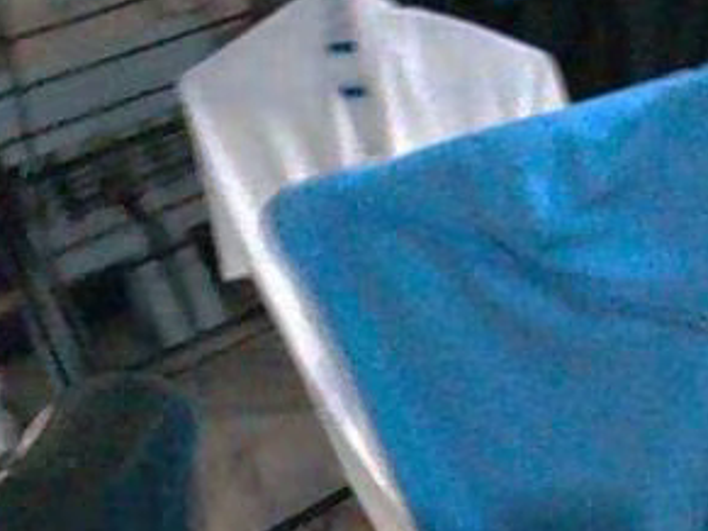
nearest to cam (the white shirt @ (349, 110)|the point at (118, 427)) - the point at (118, 427)
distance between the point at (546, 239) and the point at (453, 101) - 29.6 inches
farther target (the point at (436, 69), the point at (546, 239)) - the point at (436, 69)
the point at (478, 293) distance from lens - 8.6 inches
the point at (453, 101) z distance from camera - 37.2 inches
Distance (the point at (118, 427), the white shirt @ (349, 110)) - 35.8 inches
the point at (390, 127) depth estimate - 36.8 inches
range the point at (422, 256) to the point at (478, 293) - 0.6 inches
